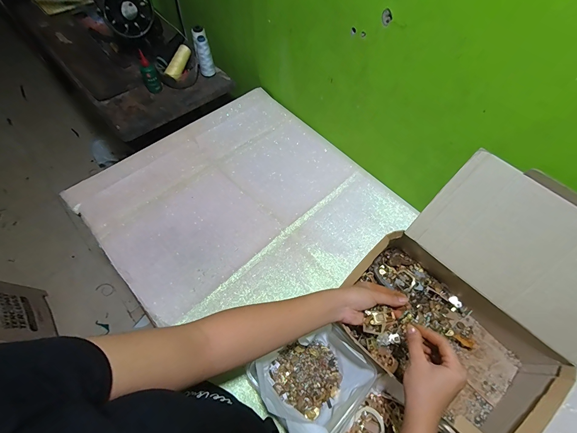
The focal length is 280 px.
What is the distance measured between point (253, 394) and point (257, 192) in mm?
430

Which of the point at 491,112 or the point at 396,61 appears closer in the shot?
the point at 491,112

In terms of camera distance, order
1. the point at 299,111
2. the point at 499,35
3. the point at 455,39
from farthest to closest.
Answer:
the point at 299,111 > the point at 455,39 > the point at 499,35

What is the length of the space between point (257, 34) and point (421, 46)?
1.631ft

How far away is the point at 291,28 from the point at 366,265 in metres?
0.581

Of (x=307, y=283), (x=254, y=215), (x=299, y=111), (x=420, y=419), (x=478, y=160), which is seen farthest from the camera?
(x=299, y=111)

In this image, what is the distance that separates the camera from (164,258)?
0.613m

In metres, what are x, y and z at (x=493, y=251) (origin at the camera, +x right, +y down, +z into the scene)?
(0.343, 0.058, 0.472)

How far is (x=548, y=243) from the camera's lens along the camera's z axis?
17.38 inches

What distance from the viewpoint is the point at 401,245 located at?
587 mm

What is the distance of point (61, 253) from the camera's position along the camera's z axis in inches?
56.80

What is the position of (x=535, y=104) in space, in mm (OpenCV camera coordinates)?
(348, -158, 398)

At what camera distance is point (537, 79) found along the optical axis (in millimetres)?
384

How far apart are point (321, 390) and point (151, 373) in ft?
1.075

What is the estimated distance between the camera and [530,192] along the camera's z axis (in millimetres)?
451

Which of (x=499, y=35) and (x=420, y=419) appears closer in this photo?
(x=420, y=419)

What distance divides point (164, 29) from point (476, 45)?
94.4cm

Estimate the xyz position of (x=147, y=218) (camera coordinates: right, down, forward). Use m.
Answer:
(-0.331, 0.005, 0.662)

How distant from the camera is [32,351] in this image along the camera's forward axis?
0.202 m

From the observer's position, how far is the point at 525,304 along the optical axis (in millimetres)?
453

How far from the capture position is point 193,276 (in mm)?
592

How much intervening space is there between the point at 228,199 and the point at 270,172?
0.441 ft
